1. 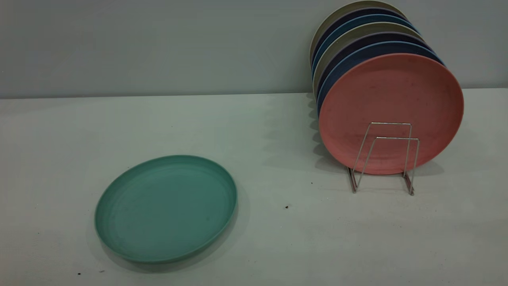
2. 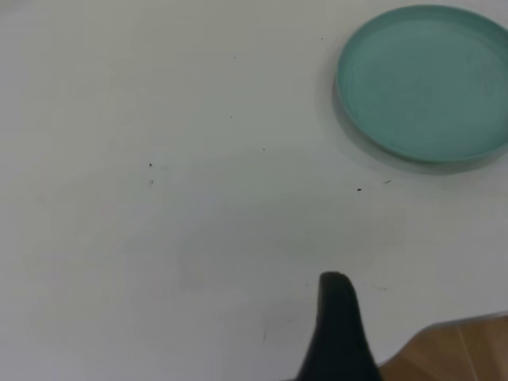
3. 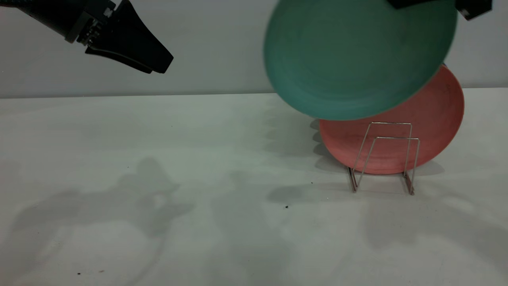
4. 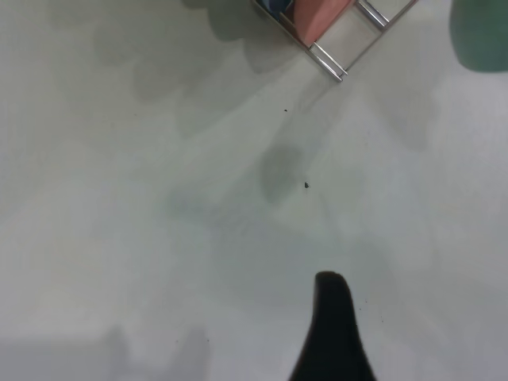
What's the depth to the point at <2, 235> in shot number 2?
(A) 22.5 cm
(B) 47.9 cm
B
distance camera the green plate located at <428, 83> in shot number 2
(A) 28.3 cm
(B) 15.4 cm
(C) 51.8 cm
C
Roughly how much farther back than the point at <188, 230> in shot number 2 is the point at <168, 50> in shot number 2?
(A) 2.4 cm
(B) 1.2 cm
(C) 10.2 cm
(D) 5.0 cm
C
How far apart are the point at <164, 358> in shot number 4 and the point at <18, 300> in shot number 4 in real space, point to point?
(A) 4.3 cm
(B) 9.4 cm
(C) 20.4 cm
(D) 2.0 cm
B
